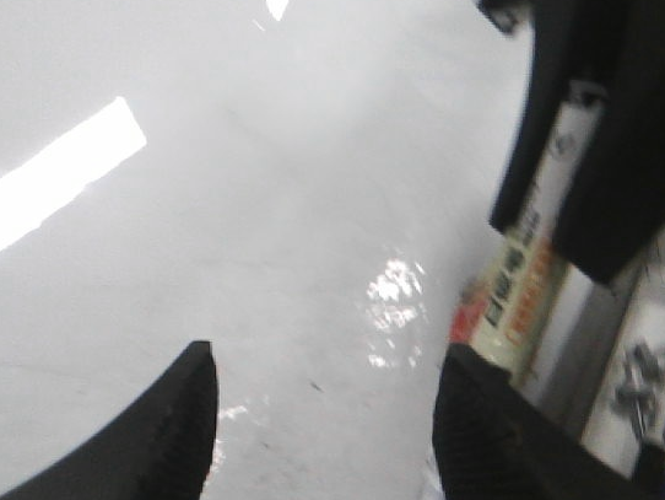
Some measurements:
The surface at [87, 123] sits 9 inches from the camera.
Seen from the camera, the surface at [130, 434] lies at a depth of 3 inches.
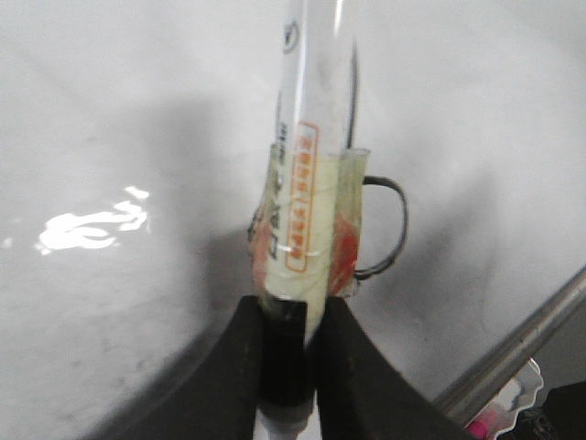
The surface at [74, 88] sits 4 inches from the camera.
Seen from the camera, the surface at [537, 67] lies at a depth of 11 inches.
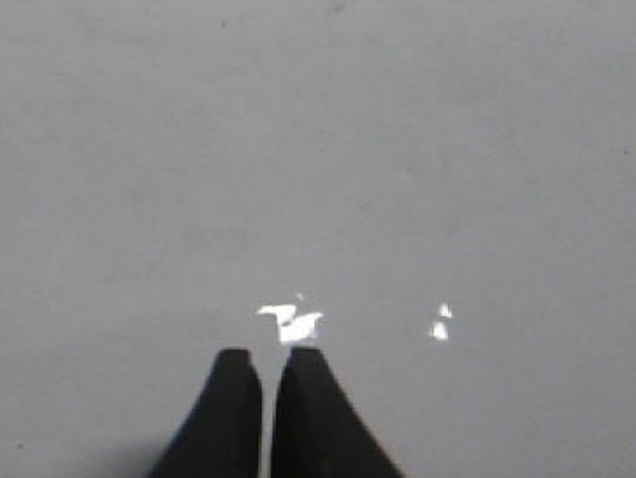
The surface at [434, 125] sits 6 inches from the camera.
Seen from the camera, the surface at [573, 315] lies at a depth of 7 inches.
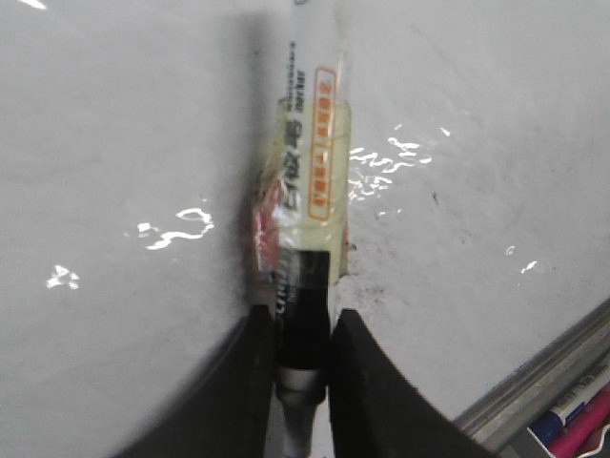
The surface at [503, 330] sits 7 inches from the camera.
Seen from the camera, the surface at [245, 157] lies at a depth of 5 inches.
